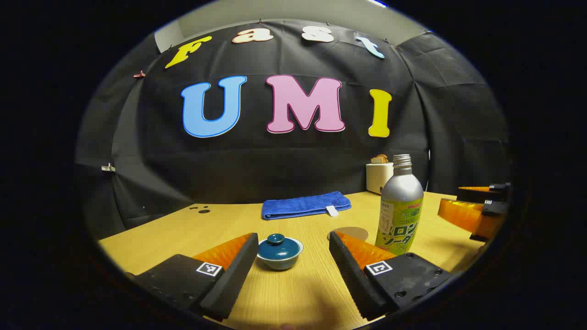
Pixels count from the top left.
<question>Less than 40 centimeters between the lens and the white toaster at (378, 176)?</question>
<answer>No.</answer>
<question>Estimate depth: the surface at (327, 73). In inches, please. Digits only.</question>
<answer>22.9</answer>
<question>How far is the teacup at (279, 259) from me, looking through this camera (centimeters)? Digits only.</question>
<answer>16.5</answer>
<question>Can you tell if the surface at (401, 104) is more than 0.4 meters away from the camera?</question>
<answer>Yes.</answer>
